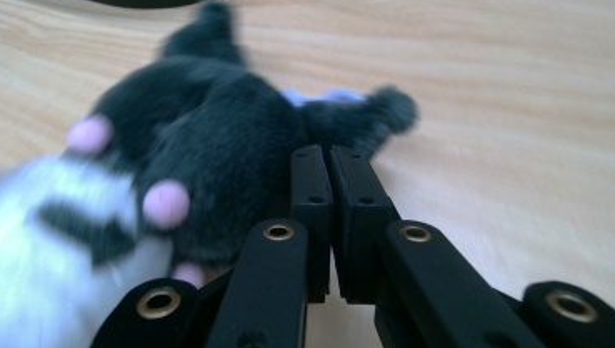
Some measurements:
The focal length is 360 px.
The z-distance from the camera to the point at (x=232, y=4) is 8in.
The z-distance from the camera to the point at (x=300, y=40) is 7in.
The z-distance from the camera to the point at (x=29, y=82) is 6in.
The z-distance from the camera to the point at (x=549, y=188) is 5in.
